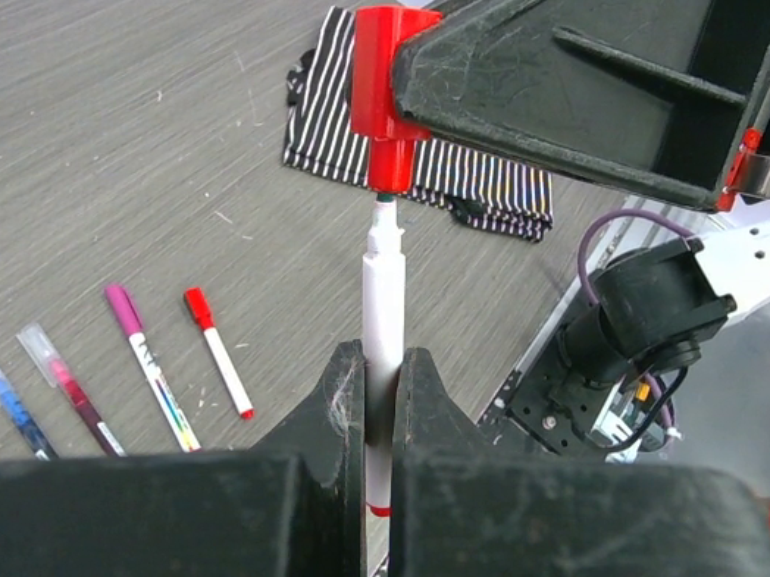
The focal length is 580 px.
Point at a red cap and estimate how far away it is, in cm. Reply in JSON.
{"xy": [381, 27], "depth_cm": 10.3}
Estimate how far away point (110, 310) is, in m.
0.41
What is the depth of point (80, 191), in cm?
44.2
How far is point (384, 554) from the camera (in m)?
0.39
